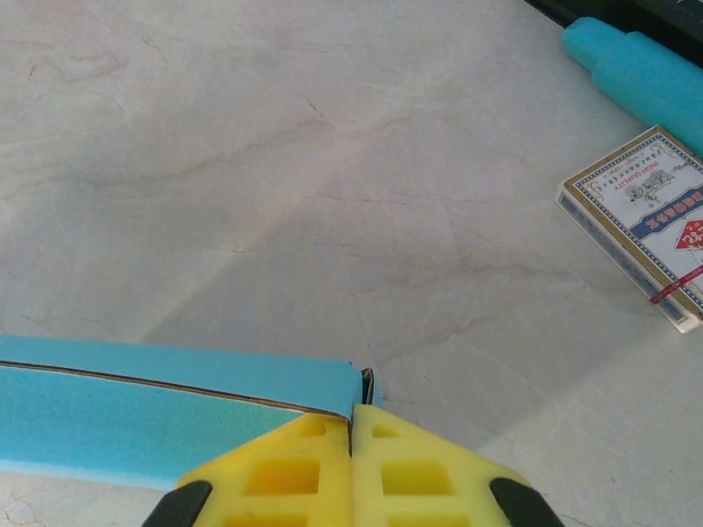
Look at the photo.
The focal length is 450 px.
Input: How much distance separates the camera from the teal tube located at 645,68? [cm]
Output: 23.3 centimetres.
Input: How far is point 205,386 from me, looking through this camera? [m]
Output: 0.094 metres.
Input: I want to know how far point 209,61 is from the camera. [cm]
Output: 35.6 centimetres.
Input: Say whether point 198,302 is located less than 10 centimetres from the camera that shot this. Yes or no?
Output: No.
